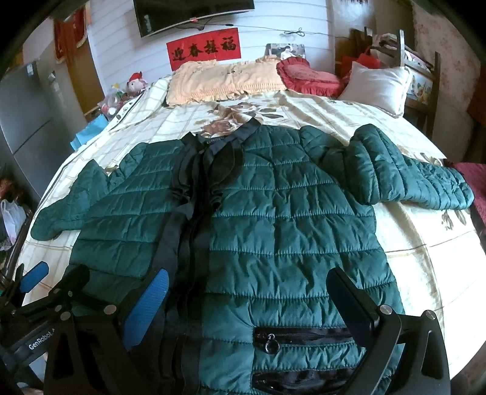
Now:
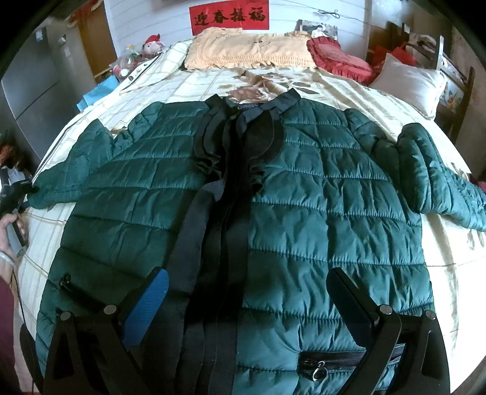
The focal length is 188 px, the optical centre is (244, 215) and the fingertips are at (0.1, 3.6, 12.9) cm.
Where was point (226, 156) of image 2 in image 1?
[194, 184]
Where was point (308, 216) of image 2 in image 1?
[256, 222]
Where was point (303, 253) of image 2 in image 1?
[252, 249]
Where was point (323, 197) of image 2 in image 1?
[271, 206]
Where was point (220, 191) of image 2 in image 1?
[191, 211]
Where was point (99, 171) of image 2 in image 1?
[98, 204]
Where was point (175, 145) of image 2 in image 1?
[157, 179]
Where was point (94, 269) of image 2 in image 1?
[98, 277]
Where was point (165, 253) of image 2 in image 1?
[151, 259]
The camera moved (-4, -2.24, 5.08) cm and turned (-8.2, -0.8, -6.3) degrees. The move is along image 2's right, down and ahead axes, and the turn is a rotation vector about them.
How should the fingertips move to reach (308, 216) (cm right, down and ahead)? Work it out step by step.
In image 1: (256, 222)
Lens distortion: small
Without the rotation = (256, 222) rotated by (8.2, 0.8, 6.3) degrees = (259, 196)
Disparity in x = 259 - 308 = -49 px
Pixels from centre = 259 - 244 = 15 px
Depth = (focal length * move right - pixels from centre * move ahead) / disparity = (188 * (-4) - 15 * 5.08) / (-49) = (-752 - 76.2) / (-49) = -828.2 / (-49) = 16.9 cm
Right of the camera ≈ 6.0 cm
Down from the camera ≈ 0.1 cm
From the fingertips = (right, down, depth) - fingertips = (6.0, 0.1, 16.9) - (0.1, 3.6, 12.9) = (5.9, -3.5, 4.0) cm
Is that point where the fingertips would close? no
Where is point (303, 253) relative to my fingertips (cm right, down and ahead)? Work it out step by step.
In image 1: (252, 249)
Lens distortion: small
Without the rotation = (252, 249) rotated by (8.2, 0.8, 6.3) degrees = (252, 223)
Disparity in x = 252 - 303 = -51 px
Pixels from centre = 252 - 244 = 8 px
Depth = (focal length * move right - pixels from centre * move ahead) / disparity = (188 * (-4) - 8 * 5.08) / (-51) = (-752 - 40.64) / (-51) = -792.64 / (-51) = 15.5 cm
Right of the camera ≈ 5.1 cm
Down from the camera ≈ 3.3 cm
From the fingertips = (right, down, depth) - fingertips = (5.1, 3.3, 15.5) - (0.1, 3.6, 12.9) = (5.0, -0.3, 2.6) cm
Is that point where the fingertips would close? no
